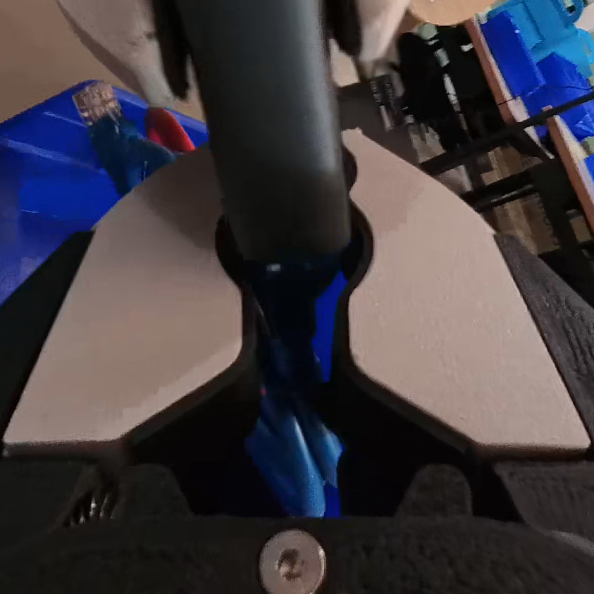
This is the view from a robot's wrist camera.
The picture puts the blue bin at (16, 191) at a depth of 24 cm.
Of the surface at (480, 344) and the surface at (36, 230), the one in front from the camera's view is the surface at (480, 344).
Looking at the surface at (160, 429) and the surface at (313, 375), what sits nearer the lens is the surface at (160, 429).
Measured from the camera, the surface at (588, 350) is 8 cm away.
